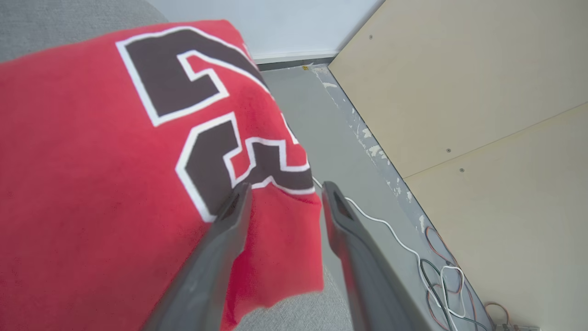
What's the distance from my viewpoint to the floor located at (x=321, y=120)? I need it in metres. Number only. 0.888
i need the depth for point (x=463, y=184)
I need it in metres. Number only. 0.863
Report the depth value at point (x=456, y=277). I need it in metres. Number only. 0.952
